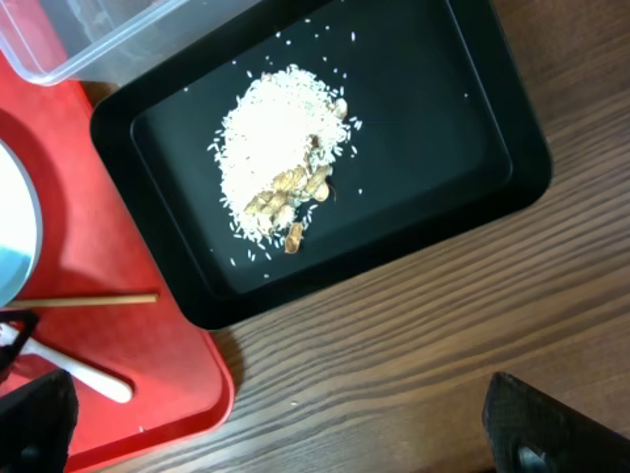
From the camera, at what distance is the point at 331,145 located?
0.308 m

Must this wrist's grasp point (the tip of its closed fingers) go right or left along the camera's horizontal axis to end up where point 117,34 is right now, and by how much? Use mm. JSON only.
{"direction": "left", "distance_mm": 96}

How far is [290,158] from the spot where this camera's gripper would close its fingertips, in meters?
0.234

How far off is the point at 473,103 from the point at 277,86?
0.135 m

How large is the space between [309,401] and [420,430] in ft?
0.307

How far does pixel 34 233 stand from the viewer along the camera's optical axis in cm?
33.8

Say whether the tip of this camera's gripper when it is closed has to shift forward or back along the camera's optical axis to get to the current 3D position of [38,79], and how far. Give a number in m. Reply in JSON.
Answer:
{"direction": "forward", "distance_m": 0.130}

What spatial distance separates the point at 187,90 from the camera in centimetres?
31.4

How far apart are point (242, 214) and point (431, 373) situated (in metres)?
0.195

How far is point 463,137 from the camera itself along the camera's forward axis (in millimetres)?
302

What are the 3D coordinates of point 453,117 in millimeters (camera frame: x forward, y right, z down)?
(300, 94, -81)

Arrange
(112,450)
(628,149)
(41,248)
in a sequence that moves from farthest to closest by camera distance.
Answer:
(112,450)
(41,248)
(628,149)

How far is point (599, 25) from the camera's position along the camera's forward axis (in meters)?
0.281

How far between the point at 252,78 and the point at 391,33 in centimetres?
10.1

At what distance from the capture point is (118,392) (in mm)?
376

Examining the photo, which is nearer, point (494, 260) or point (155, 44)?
point (155, 44)

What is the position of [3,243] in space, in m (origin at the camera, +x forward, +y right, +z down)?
(0.358, -0.280, 0.007)

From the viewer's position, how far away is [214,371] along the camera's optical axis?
0.365m

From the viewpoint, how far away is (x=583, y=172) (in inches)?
11.84

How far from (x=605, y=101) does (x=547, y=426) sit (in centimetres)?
28.5

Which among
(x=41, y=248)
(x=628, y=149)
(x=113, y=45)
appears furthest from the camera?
(x=41, y=248)

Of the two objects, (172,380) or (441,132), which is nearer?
(441,132)

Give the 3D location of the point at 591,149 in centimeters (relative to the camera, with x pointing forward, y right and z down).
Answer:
(29.7, 18.3, -5.8)

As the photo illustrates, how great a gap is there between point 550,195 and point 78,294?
1.270 ft

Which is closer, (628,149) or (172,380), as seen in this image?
(628,149)

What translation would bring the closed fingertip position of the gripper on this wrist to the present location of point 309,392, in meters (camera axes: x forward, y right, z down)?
(0.266, 0.003, 0.097)

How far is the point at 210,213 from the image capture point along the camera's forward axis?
1.092ft
